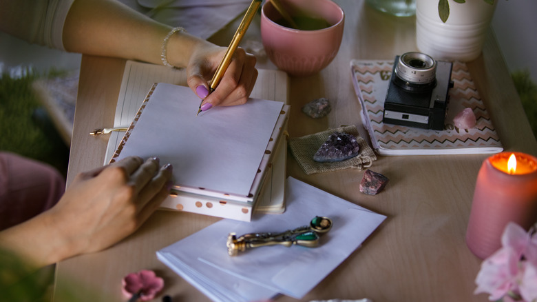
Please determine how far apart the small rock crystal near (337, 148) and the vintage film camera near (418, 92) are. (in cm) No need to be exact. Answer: Straight line: 13 cm.
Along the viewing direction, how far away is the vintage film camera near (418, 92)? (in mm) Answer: 883 mm, roughly.
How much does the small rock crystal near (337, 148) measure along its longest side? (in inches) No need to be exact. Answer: Maybe 2 in.
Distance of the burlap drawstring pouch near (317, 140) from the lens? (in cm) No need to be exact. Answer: The burlap drawstring pouch near (317, 140) sits about 88 cm away.
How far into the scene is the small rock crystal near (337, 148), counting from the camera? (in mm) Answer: It's roughly 843 mm from the lens.
